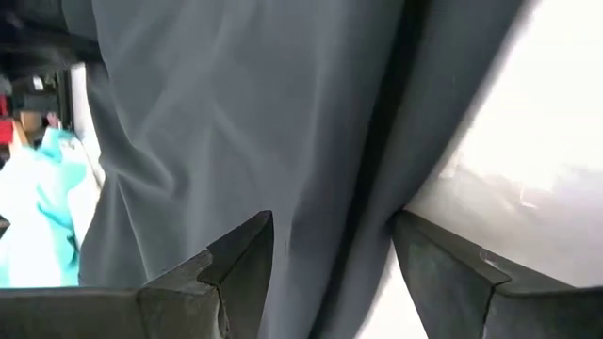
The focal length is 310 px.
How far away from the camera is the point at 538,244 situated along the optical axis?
0.085 m

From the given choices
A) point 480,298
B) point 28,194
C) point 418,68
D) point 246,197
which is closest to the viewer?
point 480,298

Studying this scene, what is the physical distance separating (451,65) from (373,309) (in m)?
0.095

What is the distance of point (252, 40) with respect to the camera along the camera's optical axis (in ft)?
0.471

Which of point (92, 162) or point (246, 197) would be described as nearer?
point (246, 197)

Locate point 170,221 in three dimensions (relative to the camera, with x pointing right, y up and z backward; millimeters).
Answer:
(-94, -35, -213)

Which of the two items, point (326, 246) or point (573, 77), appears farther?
point (326, 246)

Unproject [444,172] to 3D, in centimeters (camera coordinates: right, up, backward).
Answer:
(4.7, 0.0, -10.2)

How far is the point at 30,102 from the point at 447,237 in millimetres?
668

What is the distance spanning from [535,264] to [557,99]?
4.6 centimetres

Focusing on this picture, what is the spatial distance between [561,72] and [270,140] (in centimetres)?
10.5

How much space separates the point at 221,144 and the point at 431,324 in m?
0.129

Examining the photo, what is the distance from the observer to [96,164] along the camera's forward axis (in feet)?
1.425

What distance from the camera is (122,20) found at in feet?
0.723

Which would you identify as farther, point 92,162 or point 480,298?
point 92,162

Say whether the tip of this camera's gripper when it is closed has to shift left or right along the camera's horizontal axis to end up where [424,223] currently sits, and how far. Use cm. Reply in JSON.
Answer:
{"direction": "right", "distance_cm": 2.6}

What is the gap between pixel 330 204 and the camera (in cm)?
11.6

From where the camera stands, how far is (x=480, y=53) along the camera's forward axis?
8.6cm

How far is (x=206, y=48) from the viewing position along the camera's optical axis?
0.559 ft

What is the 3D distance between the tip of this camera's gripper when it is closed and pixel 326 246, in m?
0.016

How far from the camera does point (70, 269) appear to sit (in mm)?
404

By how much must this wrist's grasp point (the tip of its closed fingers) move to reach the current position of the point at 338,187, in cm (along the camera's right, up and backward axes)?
(0.3, 1.3, -0.3)

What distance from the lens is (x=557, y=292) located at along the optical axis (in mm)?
44

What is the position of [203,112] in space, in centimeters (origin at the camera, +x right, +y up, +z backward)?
(-5.8, 3.4, -17.5)

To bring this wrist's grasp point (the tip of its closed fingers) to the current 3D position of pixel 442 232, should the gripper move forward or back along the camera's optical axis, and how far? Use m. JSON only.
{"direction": "back", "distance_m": 0.025}

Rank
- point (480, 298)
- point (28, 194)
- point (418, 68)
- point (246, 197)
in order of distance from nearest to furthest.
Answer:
point (480, 298)
point (418, 68)
point (246, 197)
point (28, 194)

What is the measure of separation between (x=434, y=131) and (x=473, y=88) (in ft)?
0.053
